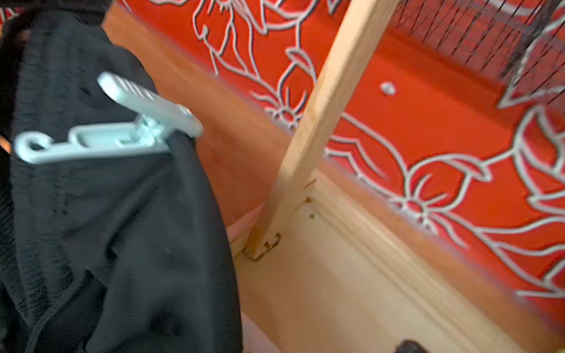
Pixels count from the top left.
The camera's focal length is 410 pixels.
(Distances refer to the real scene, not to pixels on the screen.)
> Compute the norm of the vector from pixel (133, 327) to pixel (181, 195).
5.8 cm.
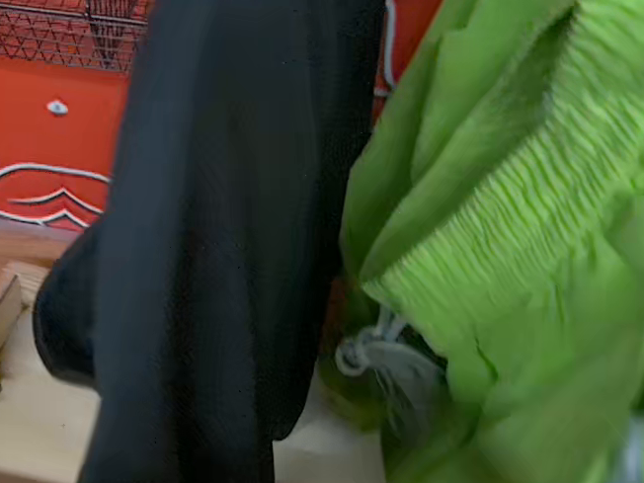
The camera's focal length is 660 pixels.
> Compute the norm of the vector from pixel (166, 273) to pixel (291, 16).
5.8 cm.
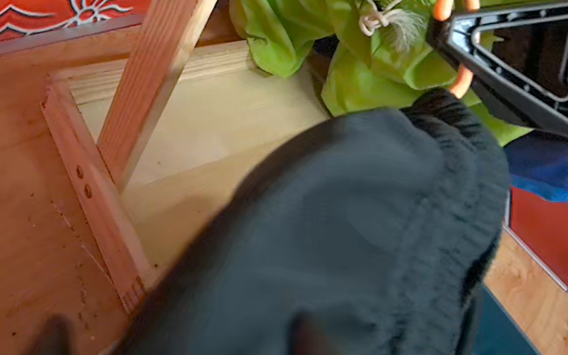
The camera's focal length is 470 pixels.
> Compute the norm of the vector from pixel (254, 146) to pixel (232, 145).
3.4 cm.
